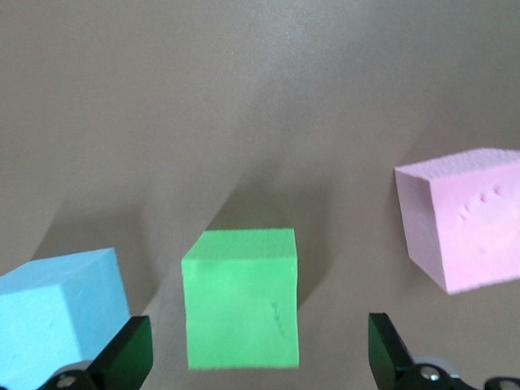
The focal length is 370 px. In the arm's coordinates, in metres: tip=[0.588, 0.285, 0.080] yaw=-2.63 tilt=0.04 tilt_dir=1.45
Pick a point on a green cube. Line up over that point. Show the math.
Green cube: at (240, 298)
Where the gripper would land: (263, 296)
Gap right in the image ≈ -0.012 m
Gap up in the image ≈ -0.001 m
Image right, in the arm's axes = (cos(yaw), sin(yaw)) = (cos(-2.63), sin(-2.63)) = (-0.872, -0.490)
Image up, in the arm's axes = (-sin(yaw), cos(yaw)) = (0.490, -0.872)
Move = gap right × image right + gap up × image up = -0.012 × (-0.872, -0.490) + (-0.001) × (0.490, -0.872) = (0.010, 0.007) m
New position = tip + move = (0.588, 0.285) + (0.010, 0.007) = (0.598, 0.292) m
Length of the move = √(0.010² + 0.007²) = 0.012 m
Lined up to begin with (within 0.02 m)? 0.012 < 0.02, so yes
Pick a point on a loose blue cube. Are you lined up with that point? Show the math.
Loose blue cube: at (46, 313)
Where the gripper would land: (263, 296)
Gap right in the image ≈ -0.113 m
Gap up in the image ≈ -0.009 m
Image right, in the arm's axes = (cos(yaw), sin(yaw)) = (cos(-2.63), sin(-2.63)) = (-0.872, -0.490)
Image up, in the arm's axes = (-sin(yaw), cos(yaw)) = (0.490, -0.872)
Move = gap right × image right + gap up × image up = -0.113 × (-0.872, -0.490) + (-0.009) × (0.490, -0.872) = (0.094, 0.063) m
New position = tip + move = (0.588, 0.285) + (0.094, 0.063) = (0.682, 0.348) m
Length of the move = √(0.094² + 0.063²) = 0.113 m
Lined up (within 0.02 m)? 0.113 ≥ 0.02, so no
